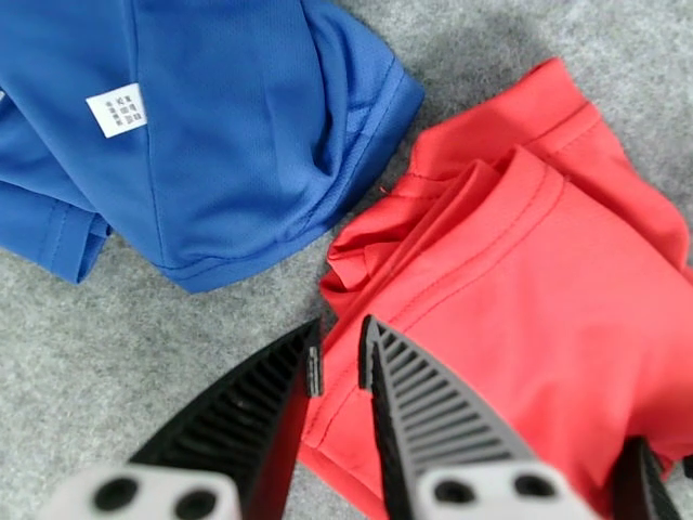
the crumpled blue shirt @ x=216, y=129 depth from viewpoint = 16 cm.
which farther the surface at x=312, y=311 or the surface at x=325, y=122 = The surface at x=312, y=311.
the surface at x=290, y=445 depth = 11 cm.
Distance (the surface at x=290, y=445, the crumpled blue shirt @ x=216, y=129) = 10 cm.
